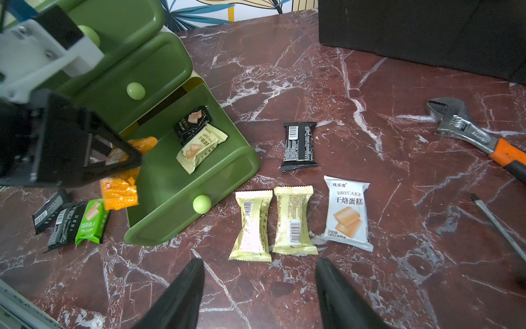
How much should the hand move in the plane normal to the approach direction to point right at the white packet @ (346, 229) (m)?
right by 0.101 m, down by 0.073 m
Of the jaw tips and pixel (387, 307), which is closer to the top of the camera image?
the jaw tips
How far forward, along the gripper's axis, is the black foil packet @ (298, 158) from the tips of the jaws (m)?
0.185 m
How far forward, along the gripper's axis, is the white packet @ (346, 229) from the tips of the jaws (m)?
0.099 m
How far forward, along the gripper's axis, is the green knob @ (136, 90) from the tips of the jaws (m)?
0.231 m
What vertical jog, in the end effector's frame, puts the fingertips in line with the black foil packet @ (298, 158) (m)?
down by 0.029 m
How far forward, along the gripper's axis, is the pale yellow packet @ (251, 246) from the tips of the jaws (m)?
0.099 m
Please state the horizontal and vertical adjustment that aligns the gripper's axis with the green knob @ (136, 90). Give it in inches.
left by 7.4 in, up by 2.1 in
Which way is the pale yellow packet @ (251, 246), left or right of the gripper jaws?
left
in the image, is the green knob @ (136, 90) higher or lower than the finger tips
higher
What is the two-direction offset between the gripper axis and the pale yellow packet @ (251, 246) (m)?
left by 0.011 m, down by 0.100 m
